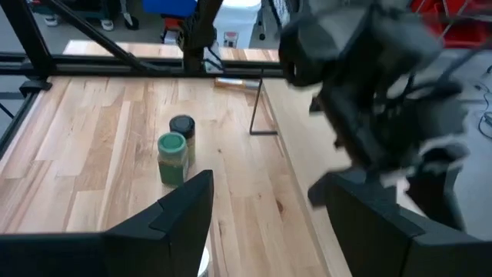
- If this photo were flipped vertically, would the green-lidded oregano jar at (171, 142) appear on the right or left side of the gripper?
- Left.
- Where should a highlight box go to cover the green-lidded oregano jar at (171, 142), left or right?
- Left.
